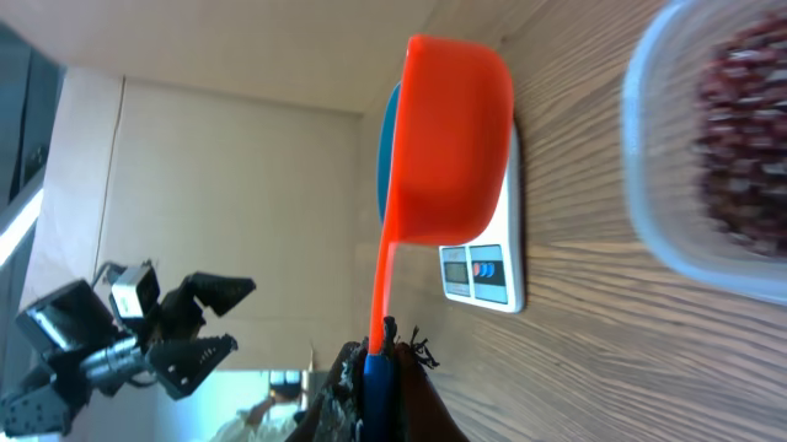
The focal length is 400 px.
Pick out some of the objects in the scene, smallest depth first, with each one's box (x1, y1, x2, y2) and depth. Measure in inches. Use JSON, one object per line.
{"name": "clear plastic container", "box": [621, 0, 787, 304], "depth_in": 6.7}
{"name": "white kitchen scale", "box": [378, 85, 525, 313], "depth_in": 15.6}

